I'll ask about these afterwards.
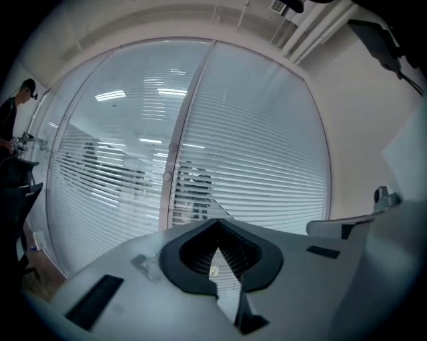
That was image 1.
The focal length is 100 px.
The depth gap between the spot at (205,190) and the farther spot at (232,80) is 11.2 cm.
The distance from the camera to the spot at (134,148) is 33.9 cm.
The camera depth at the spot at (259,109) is 47.5 cm.
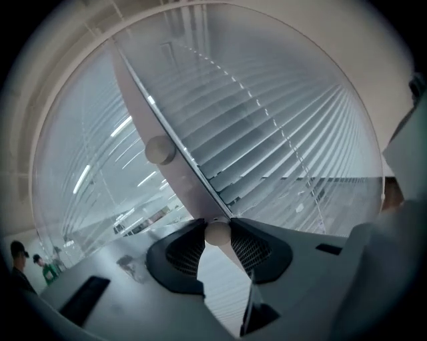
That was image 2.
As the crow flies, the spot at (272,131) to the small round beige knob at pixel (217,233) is 16.4 cm.
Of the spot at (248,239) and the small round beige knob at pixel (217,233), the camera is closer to the spot at (248,239).
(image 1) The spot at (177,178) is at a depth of 35.3 cm.
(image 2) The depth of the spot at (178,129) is 13.0 cm.
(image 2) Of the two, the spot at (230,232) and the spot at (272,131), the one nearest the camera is the spot at (230,232).
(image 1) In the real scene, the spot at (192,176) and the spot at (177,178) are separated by 5.4 cm, point to point.
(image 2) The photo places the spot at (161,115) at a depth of 12.8 cm.
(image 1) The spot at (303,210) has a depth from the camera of 43.7 cm.
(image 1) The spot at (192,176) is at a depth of 36.6 cm.
